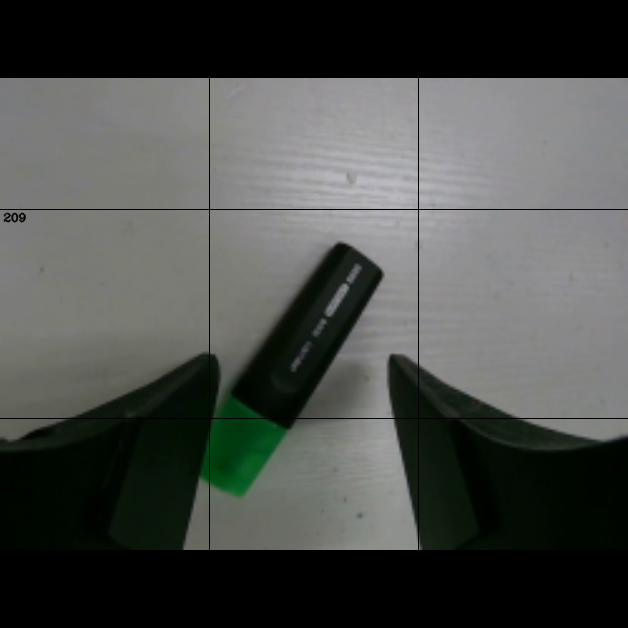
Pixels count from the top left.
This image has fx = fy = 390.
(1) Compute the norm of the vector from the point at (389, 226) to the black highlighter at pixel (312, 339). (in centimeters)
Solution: 6 centimeters
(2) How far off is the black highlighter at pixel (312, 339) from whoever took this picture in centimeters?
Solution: 15 centimeters
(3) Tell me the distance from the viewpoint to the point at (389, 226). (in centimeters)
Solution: 16 centimeters
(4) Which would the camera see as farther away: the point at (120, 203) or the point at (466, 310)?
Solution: the point at (466, 310)
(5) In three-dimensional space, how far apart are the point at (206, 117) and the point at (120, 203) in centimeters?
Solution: 4 centimeters
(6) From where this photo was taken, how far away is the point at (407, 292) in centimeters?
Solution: 17 centimeters
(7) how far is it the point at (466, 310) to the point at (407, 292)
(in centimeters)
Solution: 3 centimeters
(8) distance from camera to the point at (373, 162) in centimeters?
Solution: 16 centimeters
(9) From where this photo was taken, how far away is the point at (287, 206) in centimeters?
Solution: 15 centimeters
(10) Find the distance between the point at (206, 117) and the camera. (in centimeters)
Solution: 14 centimeters
